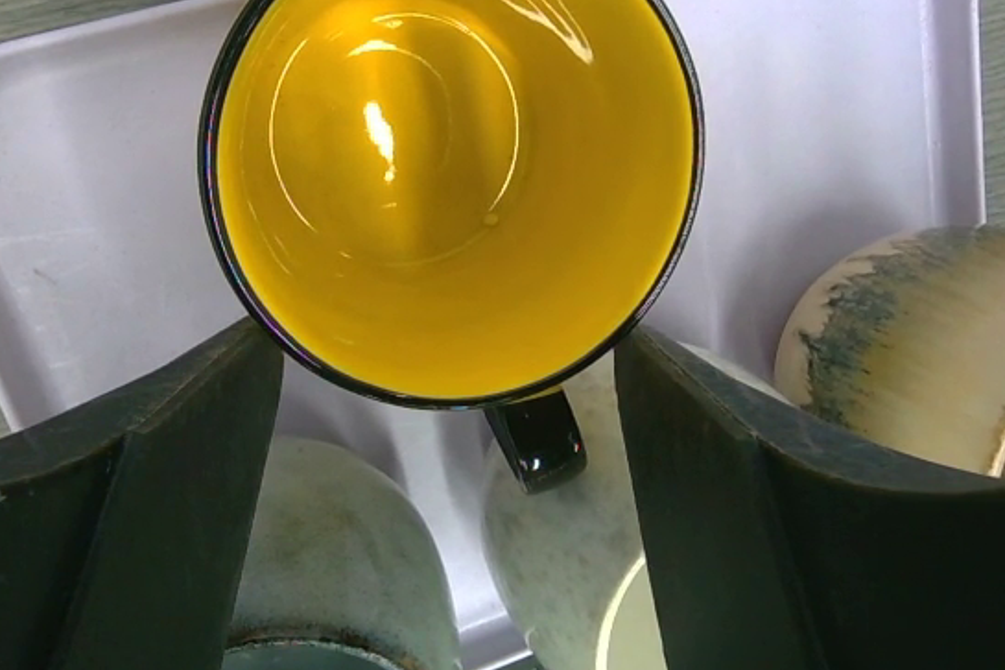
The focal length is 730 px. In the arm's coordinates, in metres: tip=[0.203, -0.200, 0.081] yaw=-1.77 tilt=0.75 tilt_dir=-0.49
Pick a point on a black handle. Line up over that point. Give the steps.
Black handle: pixel (535, 430)
Spot straight below the gripper: (445, 332)
Gap right in the picture ≈ 0.017 m
Gap up in the picture ≈ -0.019 m
Picture right, in the arm's axes = (cos(yaw), sin(yaw)) = (cos(-1.77), sin(-1.77)) = (-0.198, -0.980)
Picture up, in the arm's axes = (-sin(yaw), cos(yaw)) = (0.980, -0.198)
Move = gap right × picture right + gap up × picture up = 0.017 × (-0.198, -0.980) + (-0.019) × (0.980, -0.198) = (-0.022, -0.013) m
Target = tip + move = (0.203, -0.200) + (-0.022, -0.013) = (0.181, -0.213) m
Length of the move = √((-0.022)² + (-0.013)²) = 0.026 m
Lined up before moving (within 0.02 m)? 0.026 ≥ 0.02, so no
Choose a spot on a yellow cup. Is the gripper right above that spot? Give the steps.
Yellow cup: pixel (452, 117)
Spot straight below the gripper: (445, 332)
Gap right in the picture ≈ 0.011 m
Gap up in the picture ≈ 0.045 m
Picture right, in the arm's axes = (cos(yaw), sin(yaw)) = (cos(-1.77), sin(-1.77)) = (-0.198, -0.980)
Picture up, in the arm's axes = (-sin(yaw), cos(yaw)) = (0.980, -0.198)
Move = gap right × picture right + gap up × picture up = 0.011 × (-0.198, -0.980) + 0.045 × (0.980, -0.198) = (0.042, -0.020) m
Target = tip + move = (0.203, -0.200) + (0.042, -0.020) = (0.245, -0.220) m
Length of the move = √(0.042² + (-0.020)²) = 0.047 m
Lined up (within 0.02 m)? 0.047 ≥ 0.02, so no
